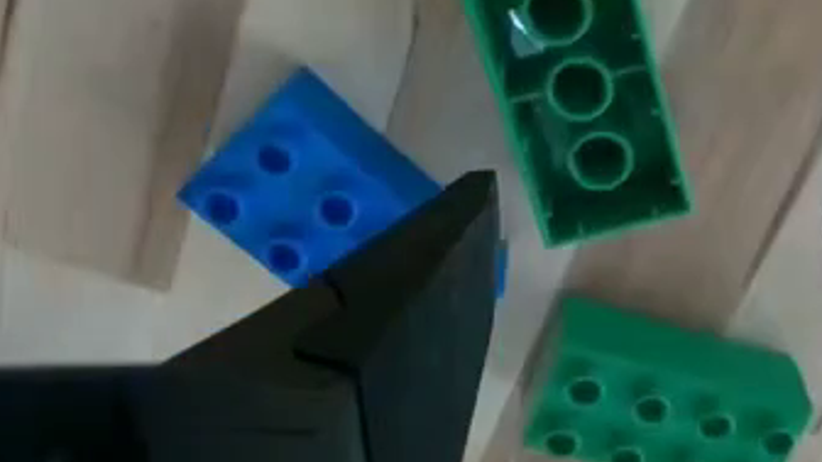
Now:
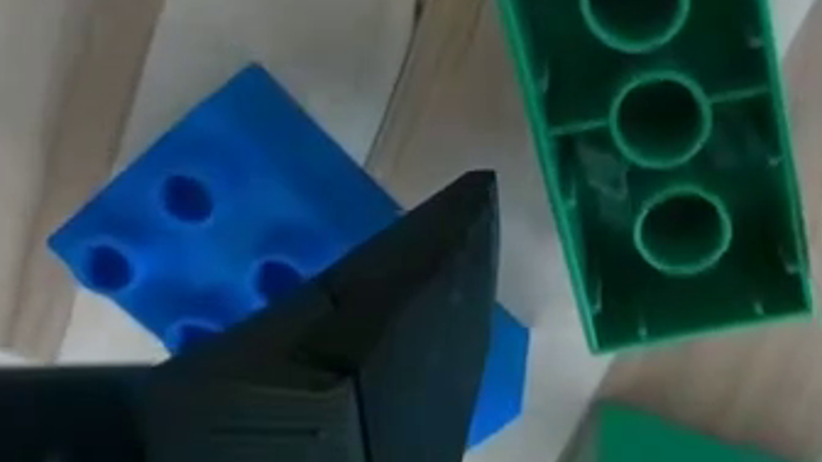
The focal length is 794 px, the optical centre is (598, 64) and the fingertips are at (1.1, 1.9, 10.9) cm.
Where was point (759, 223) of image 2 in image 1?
[650, 153]
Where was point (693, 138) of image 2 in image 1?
[602, 100]
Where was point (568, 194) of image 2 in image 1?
[523, 142]
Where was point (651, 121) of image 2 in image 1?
[574, 91]
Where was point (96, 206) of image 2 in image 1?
[207, 169]
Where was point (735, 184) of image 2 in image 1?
[632, 128]
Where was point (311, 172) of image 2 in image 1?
[350, 141]
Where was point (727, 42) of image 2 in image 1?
[618, 37]
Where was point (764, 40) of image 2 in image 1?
[640, 35]
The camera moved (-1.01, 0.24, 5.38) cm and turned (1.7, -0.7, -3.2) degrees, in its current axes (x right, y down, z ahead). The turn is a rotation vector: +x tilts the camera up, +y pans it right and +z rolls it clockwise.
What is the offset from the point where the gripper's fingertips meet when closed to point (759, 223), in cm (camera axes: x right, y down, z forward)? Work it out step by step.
Same point in image 1: (650, 153)
Lens distortion: small
With the camera's turn undone = (650, 153) rotated by (-1.7, 0.7, 3.2) degrees = (654, 180)
Parallax in x = 654 - 759 = -105 px
Pixels from centre = 654 - 598 = 56 px
Depth = (focal length * move right - pixels from centre * move ahead) / parallax = (794 * (-1.01) - 56 * 5.38) / (-105) = (-801.94 - 301.28) / (-105) = -1103.22 / (-105) = 10.5 cm
Right of the camera = (x - centre x) * depth / focal length = (759 - 598) * 10.5 / 794 = 2.1 cm
Down from the camera = (y - centre y) * depth / focal length = (223 - 64) * 10.5 / 794 = 2.1 cm
From the fingertips = (right, down, depth) - fingertips = (2.1, 2.1, 10.5) - (1.1, 1.9, 10.9) = (1.0, 0.2, -0.4) cm
Between the fingers? yes
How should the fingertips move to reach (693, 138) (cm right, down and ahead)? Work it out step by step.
Same point in image 1: (602, 100)
Lens distortion: small
With the camera's turn undone = (602, 100) rotated by (-1.7, 0.7, 3.2) degrees = (609, 124)
Parallax in x = 609 - 693 = -84 px
Pixels from centre = 609 - 598 = 11 px
Depth = (focal length * move right - pixels from centre * move ahead) / parallax = (794 * (-1.01) - 11 * 5.38) / (-84) = (-801.94 - 59.18) / (-84) = -861.12 / (-84) = 10.3 cm
Right of the camera = (x - centre x) * depth / focal length = (693 - 598) * 10.3 / 794 = 1.2 cm
Down from the camera = (y - centre y) * depth / focal length = (138 - 64) * 10.3 / 794 = 1.0 cm
From the fingertips = (right, down, depth) - fingertips = (1.2, 1.0, 10.3) - (1.1, 1.9, 10.9) = (0.1, -0.9, -0.6) cm
Between the fingers? maybe
